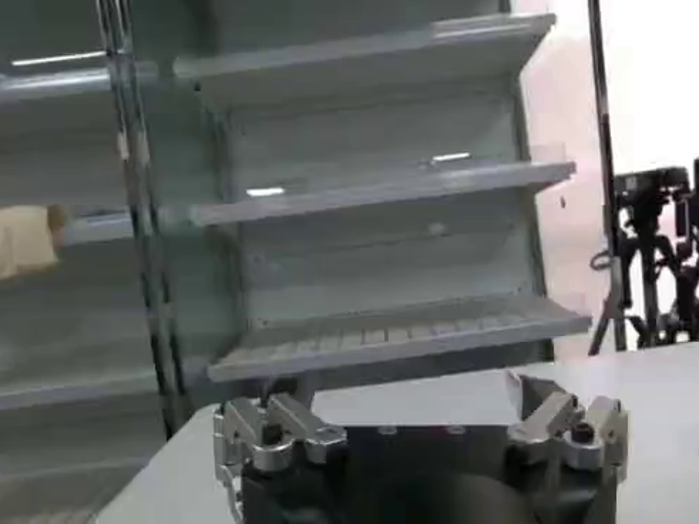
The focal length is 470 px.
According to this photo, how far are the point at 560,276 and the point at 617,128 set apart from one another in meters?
0.591

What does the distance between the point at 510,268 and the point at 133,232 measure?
40.98 inches

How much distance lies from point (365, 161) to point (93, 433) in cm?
116.7

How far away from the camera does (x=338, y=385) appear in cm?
142.4

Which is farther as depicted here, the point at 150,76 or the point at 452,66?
the point at 452,66

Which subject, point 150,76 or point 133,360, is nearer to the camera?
point 150,76

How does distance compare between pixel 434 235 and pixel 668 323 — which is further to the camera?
pixel 434 235

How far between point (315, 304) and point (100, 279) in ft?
2.133

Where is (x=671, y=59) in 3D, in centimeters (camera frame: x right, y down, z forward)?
(112.7, -71.1, 156.0)

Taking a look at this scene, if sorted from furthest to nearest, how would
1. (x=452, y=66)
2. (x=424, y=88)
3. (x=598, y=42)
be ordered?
(x=424, y=88)
(x=452, y=66)
(x=598, y=42)

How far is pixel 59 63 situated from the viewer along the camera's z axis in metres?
1.457

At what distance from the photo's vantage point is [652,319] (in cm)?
114.8

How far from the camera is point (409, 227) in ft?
4.686

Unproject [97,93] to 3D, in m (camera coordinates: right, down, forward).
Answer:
(-0.583, -0.392, 1.137)

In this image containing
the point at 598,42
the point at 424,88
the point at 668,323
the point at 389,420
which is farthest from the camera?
the point at 424,88

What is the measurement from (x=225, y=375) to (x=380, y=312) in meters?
0.490

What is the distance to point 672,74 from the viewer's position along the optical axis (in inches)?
61.56

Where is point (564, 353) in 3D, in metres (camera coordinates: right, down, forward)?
(0.681, 0.290, 1.431)

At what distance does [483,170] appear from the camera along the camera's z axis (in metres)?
1.057

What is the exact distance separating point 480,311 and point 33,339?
1.338 m

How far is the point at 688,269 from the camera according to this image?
1.069 m

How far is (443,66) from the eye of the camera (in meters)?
1.271

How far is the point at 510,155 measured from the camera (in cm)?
142.7
